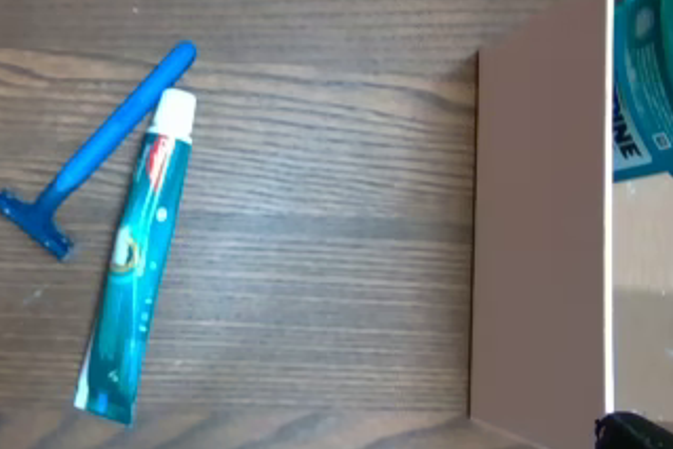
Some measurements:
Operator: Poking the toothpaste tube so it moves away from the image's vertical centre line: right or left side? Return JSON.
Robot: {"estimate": "right"}
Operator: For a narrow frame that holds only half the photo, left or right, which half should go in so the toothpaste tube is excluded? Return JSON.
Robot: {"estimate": "right"}
